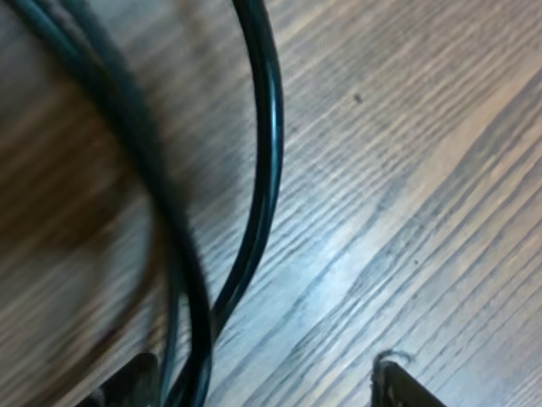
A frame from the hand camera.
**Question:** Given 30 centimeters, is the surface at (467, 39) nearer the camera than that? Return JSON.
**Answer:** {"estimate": true}

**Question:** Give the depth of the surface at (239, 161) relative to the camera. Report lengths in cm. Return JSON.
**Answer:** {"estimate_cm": 12.1}

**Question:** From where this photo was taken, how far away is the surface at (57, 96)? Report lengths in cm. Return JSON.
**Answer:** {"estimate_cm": 10.3}

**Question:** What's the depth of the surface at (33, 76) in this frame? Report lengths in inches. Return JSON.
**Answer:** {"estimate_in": 3.9}

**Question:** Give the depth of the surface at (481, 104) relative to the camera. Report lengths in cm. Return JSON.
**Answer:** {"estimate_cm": 13.9}

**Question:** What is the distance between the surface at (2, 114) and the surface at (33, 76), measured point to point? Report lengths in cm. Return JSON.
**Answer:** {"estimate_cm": 1.1}

